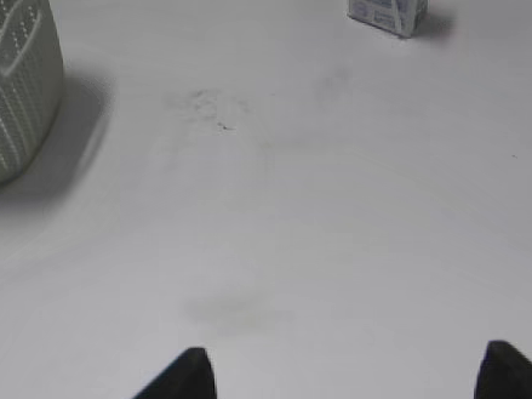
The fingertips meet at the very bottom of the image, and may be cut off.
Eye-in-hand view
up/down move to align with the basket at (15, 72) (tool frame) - 3 centimetres up
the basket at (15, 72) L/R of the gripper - left
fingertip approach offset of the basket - 29 centimetres
